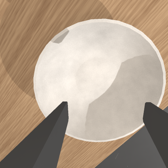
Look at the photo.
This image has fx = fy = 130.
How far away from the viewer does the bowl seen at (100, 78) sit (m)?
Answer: about 0.198 m
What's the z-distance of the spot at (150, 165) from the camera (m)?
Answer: about 0.265 m
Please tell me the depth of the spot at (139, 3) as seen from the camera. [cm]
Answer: about 16.5 cm
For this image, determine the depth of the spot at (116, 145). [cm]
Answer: about 24.8 cm
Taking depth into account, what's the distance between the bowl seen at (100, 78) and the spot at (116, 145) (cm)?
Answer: about 13.8 cm
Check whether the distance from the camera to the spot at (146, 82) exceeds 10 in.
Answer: no
